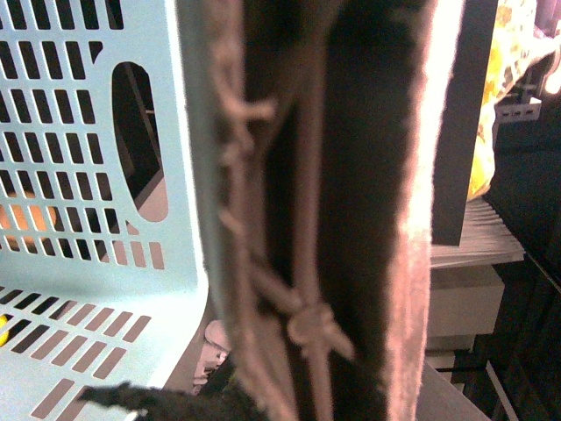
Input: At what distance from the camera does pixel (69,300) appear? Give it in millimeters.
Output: Roughly 279 mm
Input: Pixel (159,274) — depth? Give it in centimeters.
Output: Roughly 26.9 cm
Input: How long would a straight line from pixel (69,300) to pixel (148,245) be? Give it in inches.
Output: Roughly 3.4 in
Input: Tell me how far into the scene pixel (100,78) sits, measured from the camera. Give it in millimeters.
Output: Roughly 218 mm
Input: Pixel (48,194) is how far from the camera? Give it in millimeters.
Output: Roughly 270 mm
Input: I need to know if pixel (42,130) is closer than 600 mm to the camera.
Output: Yes
